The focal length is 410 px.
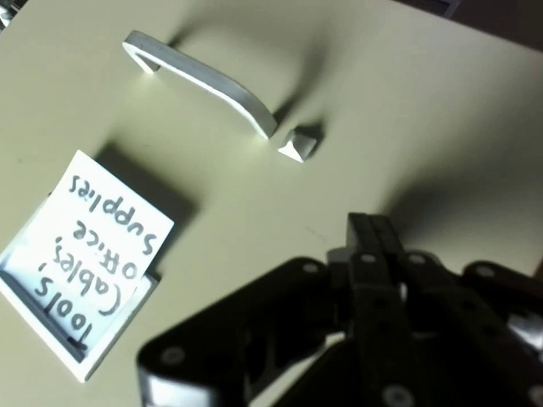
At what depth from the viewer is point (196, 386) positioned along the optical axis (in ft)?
0.28

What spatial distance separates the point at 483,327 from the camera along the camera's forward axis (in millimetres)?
90

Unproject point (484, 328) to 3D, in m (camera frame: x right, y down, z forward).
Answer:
(0.046, 0.027, 0.089)

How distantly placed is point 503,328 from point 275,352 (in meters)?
0.06

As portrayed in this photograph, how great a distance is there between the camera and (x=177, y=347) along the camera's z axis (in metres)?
0.09

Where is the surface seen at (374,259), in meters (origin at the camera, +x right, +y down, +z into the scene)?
(0.033, 0.018, 0.131)

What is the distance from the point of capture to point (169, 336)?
3.81 inches

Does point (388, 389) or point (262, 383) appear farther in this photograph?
point (262, 383)

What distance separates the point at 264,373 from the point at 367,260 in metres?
0.05

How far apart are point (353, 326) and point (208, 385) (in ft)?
0.11

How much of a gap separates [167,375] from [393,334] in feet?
0.16

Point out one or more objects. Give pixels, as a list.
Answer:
- small metal nub (298, 146)
- handwritten label (95, 243)

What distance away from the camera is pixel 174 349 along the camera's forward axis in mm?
92

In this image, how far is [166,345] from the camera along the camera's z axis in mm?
94

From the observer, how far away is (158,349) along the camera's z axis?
0.304ft

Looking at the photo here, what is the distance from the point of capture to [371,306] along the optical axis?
98mm
